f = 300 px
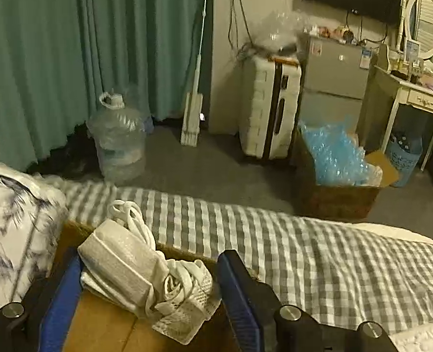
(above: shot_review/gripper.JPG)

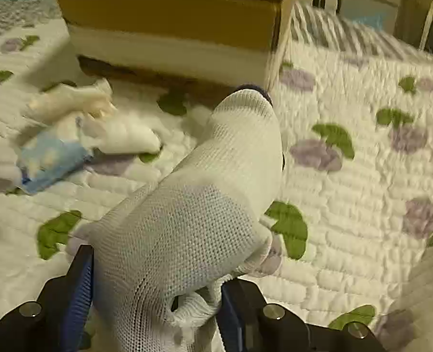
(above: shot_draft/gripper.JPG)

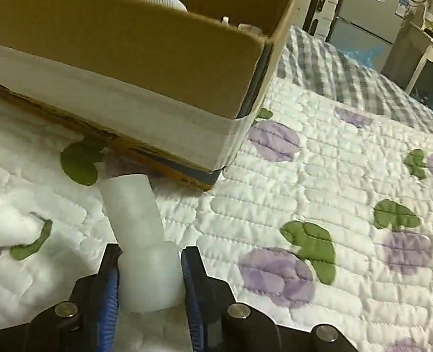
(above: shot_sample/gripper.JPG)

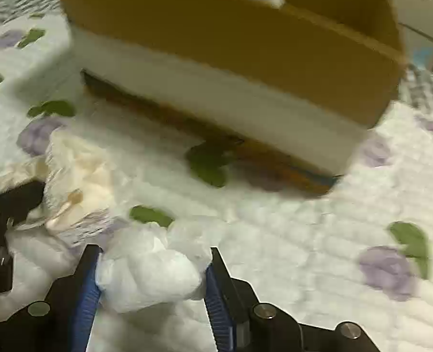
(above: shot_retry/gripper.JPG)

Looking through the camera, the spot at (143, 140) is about twenty-one centimetres away.
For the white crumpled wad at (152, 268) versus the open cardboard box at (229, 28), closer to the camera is the white crumpled wad.
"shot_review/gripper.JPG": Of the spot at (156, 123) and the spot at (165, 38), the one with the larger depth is the spot at (156, 123).
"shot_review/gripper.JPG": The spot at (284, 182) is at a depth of one hundred seventy centimetres.
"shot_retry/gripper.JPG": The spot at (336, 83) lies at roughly thirteen centimetres from the camera.
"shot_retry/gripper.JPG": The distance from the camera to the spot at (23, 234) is fifteen centimetres.
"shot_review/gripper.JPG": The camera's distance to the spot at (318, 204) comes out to one hundred forty centimetres.
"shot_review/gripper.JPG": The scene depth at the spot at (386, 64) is one hundred sixty centimetres.
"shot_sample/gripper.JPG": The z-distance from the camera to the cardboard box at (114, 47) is twelve centimetres.
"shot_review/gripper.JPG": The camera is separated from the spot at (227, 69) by one hundred eighty-nine centimetres.
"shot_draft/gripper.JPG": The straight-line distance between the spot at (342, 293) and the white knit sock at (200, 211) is fifteen centimetres.
